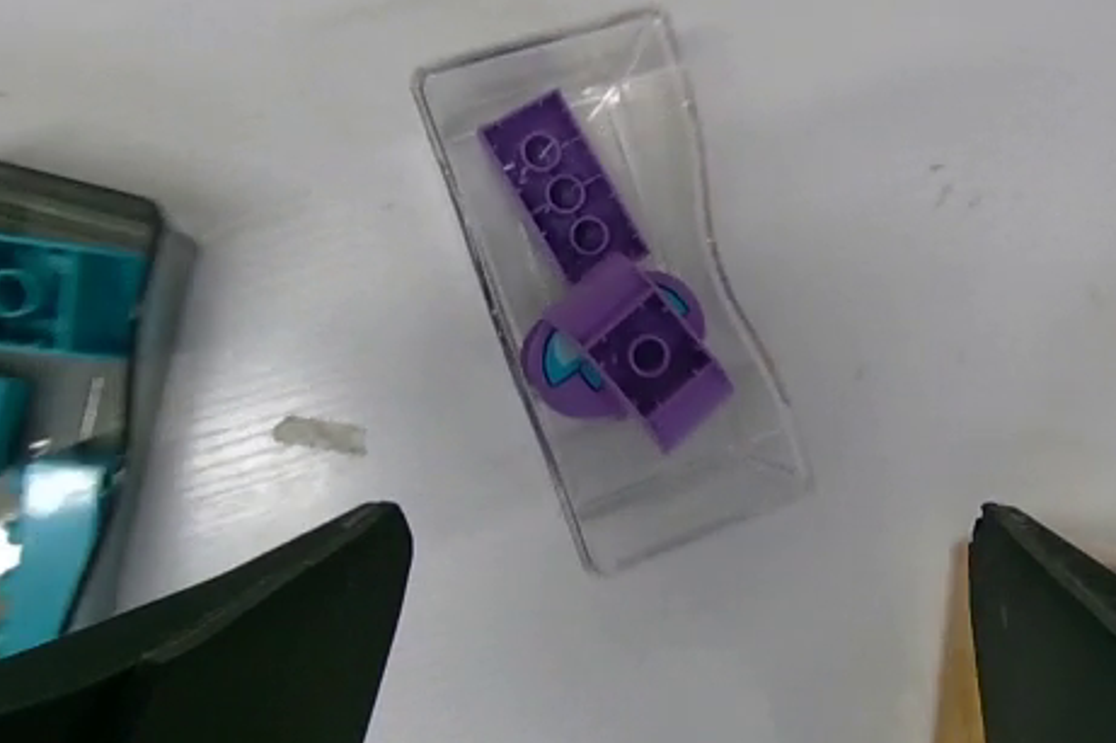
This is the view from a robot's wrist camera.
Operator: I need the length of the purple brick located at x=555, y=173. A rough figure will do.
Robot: 6 cm
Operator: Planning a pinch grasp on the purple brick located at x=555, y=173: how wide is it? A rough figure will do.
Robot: 3 cm
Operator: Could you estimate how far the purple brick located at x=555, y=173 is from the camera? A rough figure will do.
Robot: 32 cm
